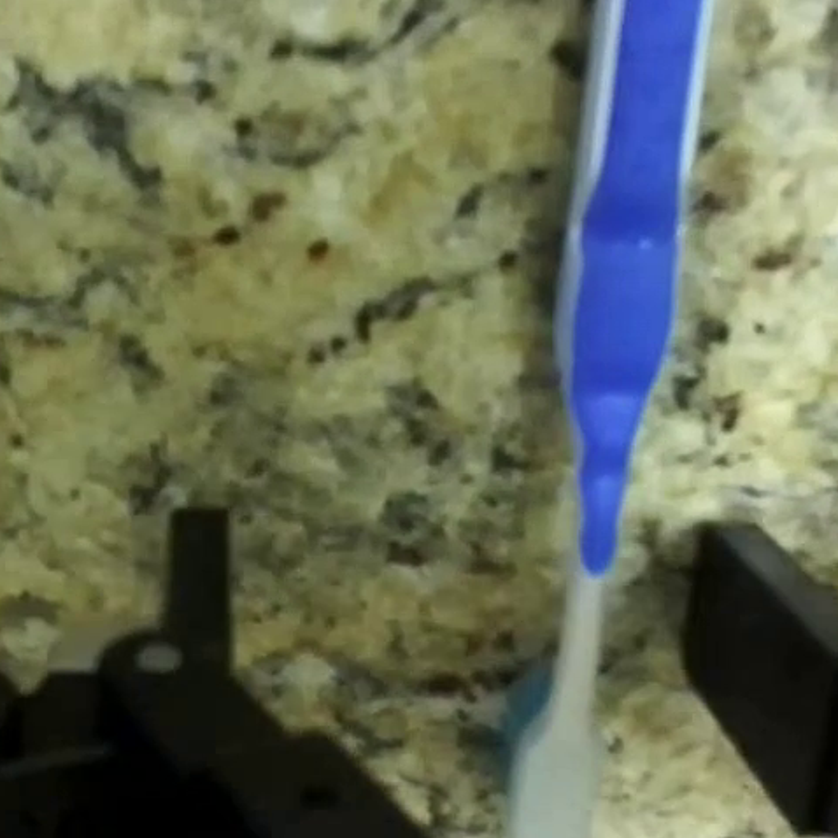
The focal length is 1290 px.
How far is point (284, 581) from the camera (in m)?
0.170
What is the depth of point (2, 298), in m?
0.154
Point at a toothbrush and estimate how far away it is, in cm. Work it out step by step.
Position in the image: (621, 297)
Edges: (558, 318), (671, 334)
Span in pixels = √((671 − 558)² + (334 − 318)²) = 114 px
Physical span ≈ 1.2 cm
Depth = focal length × physical span ÷ span in pixels = 1290 × 1.2 ÷ 114 = 13.6 cm
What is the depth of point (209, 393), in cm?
15.8
